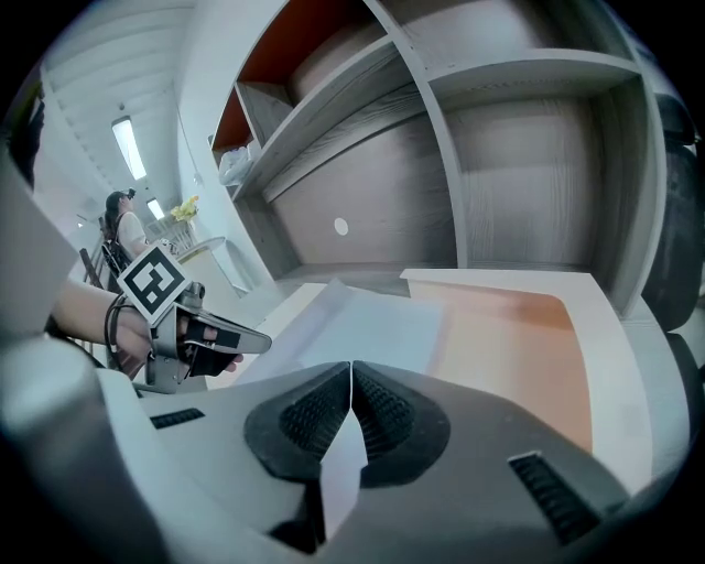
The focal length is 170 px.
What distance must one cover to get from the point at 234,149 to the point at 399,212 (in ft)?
2.06

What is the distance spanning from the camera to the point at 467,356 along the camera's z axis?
147 millimetres

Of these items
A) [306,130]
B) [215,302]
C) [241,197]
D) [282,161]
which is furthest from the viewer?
[215,302]

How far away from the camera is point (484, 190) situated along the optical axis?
0.21 metres

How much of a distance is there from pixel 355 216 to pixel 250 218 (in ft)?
1.33

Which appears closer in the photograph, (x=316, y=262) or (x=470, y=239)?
(x=470, y=239)

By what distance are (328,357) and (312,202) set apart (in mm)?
418

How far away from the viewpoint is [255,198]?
527mm

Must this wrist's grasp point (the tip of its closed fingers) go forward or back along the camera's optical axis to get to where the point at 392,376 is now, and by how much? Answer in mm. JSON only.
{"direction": "back", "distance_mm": 22}

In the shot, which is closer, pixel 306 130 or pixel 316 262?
pixel 306 130

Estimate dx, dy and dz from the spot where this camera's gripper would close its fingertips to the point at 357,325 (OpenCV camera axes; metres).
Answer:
(0.016, 0.015, 0.146)

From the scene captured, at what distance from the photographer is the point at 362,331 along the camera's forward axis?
0.786 ft

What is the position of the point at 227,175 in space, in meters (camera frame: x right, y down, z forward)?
(-0.313, -0.267, 0.317)

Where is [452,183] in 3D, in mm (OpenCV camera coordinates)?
(104, -102, 142)

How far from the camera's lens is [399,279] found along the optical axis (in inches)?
12.87

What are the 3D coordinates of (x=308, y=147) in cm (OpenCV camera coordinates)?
(-10.2, -32.2, 32.6)

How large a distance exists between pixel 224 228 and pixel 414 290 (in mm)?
1555

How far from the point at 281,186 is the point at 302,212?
0.11 meters

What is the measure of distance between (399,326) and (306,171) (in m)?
0.43

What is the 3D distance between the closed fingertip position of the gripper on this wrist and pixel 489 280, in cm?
17.4

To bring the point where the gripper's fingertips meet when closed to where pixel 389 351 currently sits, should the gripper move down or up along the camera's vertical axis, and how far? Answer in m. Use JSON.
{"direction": "down", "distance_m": 0.034}

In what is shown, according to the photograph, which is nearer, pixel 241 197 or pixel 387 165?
pixel 387 165

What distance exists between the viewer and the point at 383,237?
15.16 inches

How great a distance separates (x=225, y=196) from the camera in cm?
83.0

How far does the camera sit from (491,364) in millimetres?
127

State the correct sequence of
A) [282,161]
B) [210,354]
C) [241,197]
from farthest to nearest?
[241,197], [282,161], [210,354]

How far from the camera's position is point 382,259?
42.3cm
